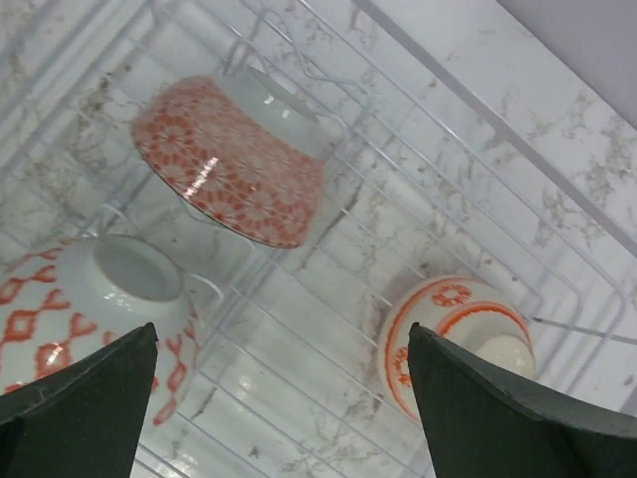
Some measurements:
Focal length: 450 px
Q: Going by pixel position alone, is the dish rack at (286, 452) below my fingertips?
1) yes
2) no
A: 1)
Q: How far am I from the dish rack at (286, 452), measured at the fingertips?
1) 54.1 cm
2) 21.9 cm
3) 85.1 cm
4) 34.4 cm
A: 2)
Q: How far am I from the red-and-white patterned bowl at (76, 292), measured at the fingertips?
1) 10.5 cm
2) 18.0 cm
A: 1)
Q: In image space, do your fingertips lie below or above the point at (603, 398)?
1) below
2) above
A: 2)
